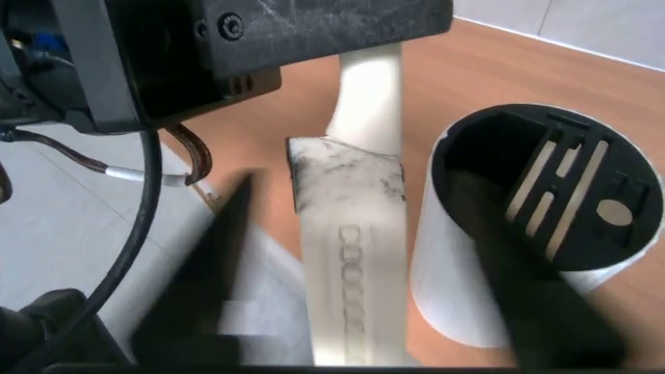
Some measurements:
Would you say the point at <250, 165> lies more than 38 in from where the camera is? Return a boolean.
false
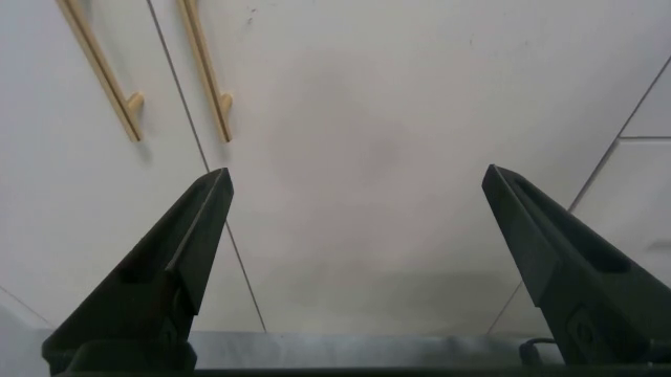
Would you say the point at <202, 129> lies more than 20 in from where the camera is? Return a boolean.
false
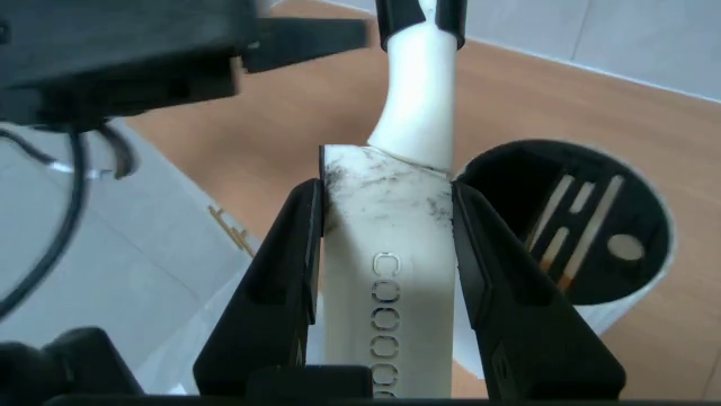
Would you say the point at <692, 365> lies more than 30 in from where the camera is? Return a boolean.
false
